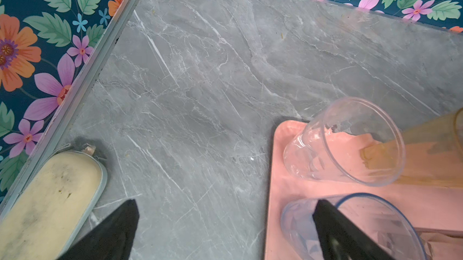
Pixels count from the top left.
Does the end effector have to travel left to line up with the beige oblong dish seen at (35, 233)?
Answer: yep
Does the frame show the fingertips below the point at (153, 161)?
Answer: yep
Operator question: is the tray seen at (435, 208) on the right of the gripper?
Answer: yep
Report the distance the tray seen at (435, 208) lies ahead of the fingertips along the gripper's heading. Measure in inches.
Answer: 5.2 in
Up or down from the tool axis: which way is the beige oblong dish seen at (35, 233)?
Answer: down
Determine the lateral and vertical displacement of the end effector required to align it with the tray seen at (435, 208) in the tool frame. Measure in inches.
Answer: right by 13.2 in, down by 7.3 in
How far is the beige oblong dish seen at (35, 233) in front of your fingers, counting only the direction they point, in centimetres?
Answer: 5.9 cm
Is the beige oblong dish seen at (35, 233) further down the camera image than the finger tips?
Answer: yep
